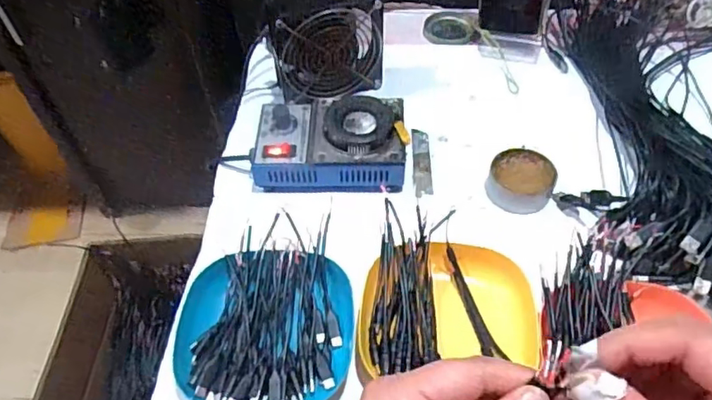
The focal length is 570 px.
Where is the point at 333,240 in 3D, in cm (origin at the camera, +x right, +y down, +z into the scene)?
(-2.0, 3.5, 48.9)

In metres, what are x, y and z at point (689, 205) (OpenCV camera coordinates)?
(0.287, 0.005, 0.488)

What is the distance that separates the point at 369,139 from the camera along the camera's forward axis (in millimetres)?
553

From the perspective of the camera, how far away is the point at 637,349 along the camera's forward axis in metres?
0.218

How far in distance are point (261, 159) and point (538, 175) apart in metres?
0.270

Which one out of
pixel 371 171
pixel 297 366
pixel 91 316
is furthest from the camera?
pixel 91 316

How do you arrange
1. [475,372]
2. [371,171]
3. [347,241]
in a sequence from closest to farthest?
[475,372] → [347,241] → [371,171]

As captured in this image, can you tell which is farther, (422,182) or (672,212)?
(422,182)

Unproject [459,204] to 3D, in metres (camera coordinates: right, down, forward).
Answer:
(0.100, 0.004, 0.551)

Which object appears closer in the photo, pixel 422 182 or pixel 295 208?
pixel 295 208

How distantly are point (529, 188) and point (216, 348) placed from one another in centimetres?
32.0

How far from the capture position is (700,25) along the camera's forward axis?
2.273 feet

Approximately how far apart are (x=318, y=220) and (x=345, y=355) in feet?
0.384

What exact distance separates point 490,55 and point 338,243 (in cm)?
35.1

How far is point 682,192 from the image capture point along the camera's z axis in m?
0.496

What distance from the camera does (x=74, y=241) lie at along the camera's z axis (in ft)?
3.869

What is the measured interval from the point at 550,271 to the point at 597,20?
0.396 metres

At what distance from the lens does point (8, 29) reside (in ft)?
2.798

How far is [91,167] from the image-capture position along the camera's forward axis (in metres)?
1.146

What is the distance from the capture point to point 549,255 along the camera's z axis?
1.534 feet

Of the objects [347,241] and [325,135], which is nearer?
[347,241]

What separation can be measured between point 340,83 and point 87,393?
597 mm

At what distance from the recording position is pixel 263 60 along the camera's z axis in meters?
0.698
